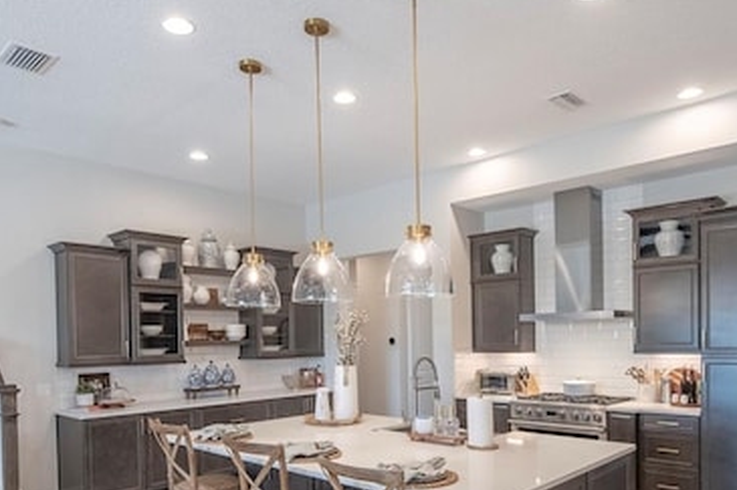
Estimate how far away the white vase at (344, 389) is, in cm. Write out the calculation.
Edges: (344, 363), (346, 422)
Physical span ≈ 39.0 cm
Span in the image = √((346 − 344)² + (422 − 363)²) = 59 px
Focal length ≈ 600 px
Depth = focal length × physical span / span in the image = 600 × 39.0 / 59 = 396.6 cm
